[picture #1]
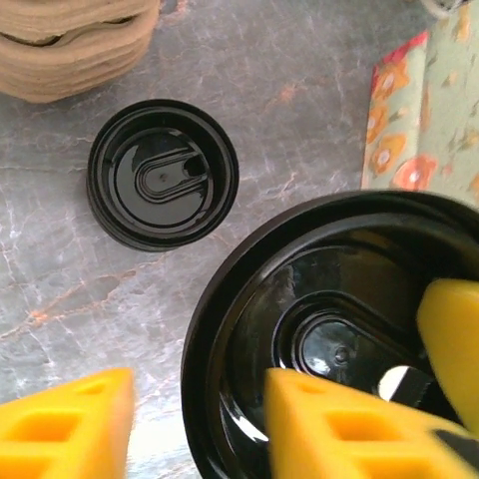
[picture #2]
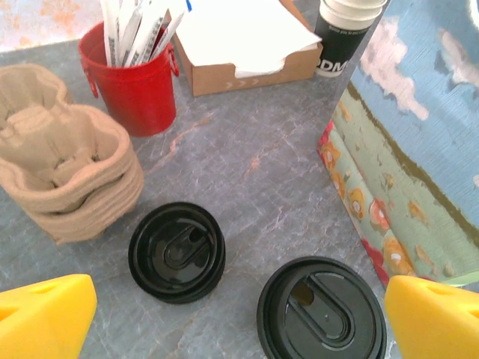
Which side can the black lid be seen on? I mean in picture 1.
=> left
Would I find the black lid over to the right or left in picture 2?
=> right
